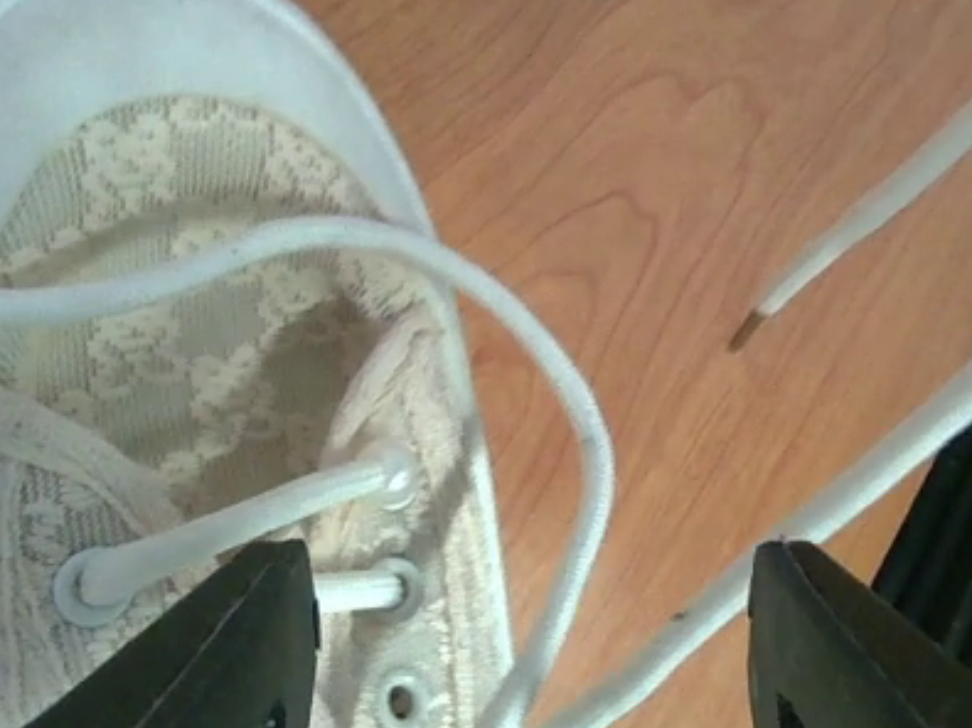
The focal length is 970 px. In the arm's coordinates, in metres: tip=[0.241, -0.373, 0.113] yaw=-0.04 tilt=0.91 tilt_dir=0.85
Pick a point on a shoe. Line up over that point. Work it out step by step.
Shoe: pixel (173, 348)
Where the gripper would land: (330, 567)
Gap right in the image ≈ -0.016 m
Gap up in the image ≈ 0.031 m
Image right, in the arm's axes = (cos(yaw), sin(yaw)) = (cos(-0.04), sin(-0.04)) = (0.999, -0.040)
Image up, in the arm's axes = (-sin(yaw), cos(yaw)) = (0.040, 0.999)
Move = gap right · image right + gap up · image up = -0.016 · (0.999, -0.040) + 0.031 · (0.040, 0.999) = (-0.015, 0.032) m
New position = tip + move = (0.241, -0.373) + (-0.015, 0.032) = (0.226, -0.341) m
Length of the move = √((-0.015)² + 0.032²) = 0.035 m
Lined up before the move (within 0.02 m)? 0.035 ≥ 0.02, so no
